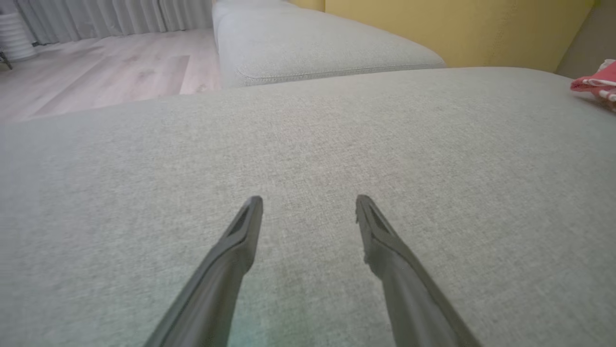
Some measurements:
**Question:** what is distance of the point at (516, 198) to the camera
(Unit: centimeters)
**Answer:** roughly 14.4 cm

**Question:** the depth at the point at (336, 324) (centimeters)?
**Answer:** roughly 9.5 cm

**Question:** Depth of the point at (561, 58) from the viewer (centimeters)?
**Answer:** roughly 60.4 cm

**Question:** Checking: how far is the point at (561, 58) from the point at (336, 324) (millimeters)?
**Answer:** roughly 944 mm

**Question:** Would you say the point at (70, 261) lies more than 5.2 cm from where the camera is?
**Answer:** yes

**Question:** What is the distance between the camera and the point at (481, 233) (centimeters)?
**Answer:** roughly 12.6 cm

